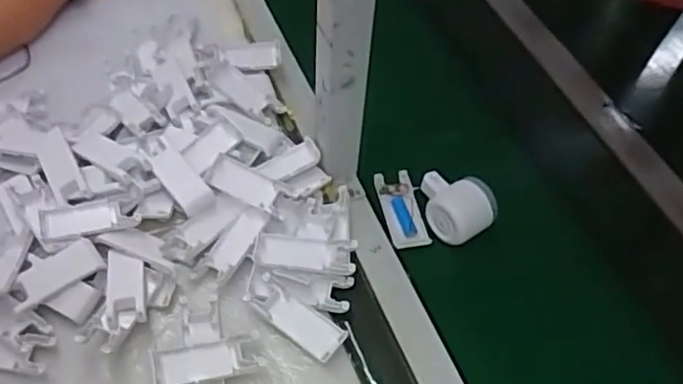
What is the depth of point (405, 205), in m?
0.678
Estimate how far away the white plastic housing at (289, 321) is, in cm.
60.5
